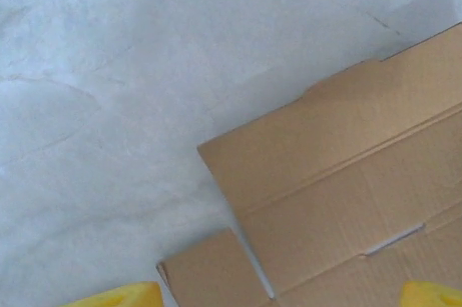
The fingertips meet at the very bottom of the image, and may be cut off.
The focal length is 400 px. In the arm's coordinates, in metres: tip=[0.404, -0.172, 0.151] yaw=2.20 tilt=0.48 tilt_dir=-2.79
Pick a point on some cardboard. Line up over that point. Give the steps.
Cardboard: at (368, 187)
Going straight down, the gripper lands at: (247, 218)
Error right in the picture: about 0.068 m
Error up in the picture: about 0.016 m
Picture right, in the arm's axes = (cos(yaw), sin(yaw)) = (cos(2.20), sin(2.20)) = (-0.589, 0.808)
Picture up, in the arm's axes = (-sin(yaw), cos(yaw)) = (-0.808, -0.589)
Move = error right * picture right + error up * picture up = 0.068 * (-0.589, 0.808) + 0.016 * (-0.808, -0.589) = (-0.053, 0.046) m
New position = tip + move = (0.404, -0.172) + (-0.053, 0.046) = (0.351, -0.126) m
Length of the move = sqrt((-0.053)^2 + 0.046^2) = 0.070 m
Lined up before moving (within 0.02 m)? 0.070 >= 0.02, so no
